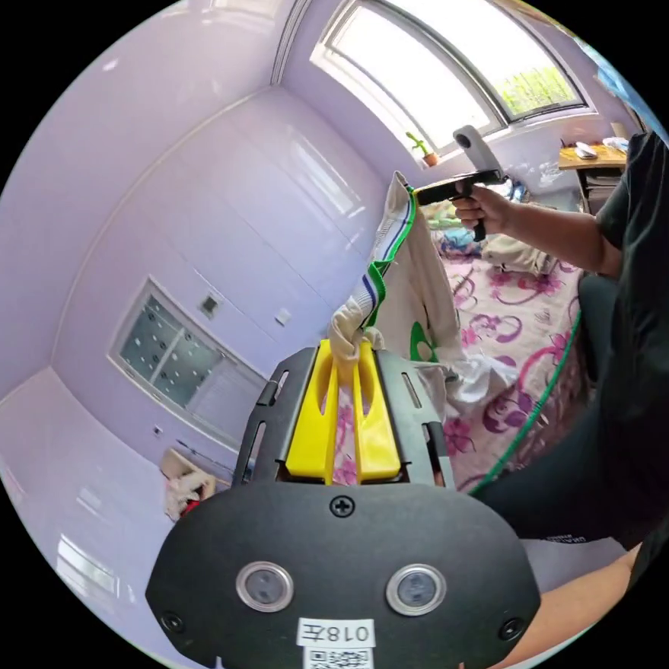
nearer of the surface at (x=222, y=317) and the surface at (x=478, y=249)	The surface at (x=478, y=249)
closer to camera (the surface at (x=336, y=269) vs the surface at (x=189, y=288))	The surface at (x=189, y=288)
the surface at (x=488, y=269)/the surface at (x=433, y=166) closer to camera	The surface at (x=488, y=269)
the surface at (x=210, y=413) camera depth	2.02 meters
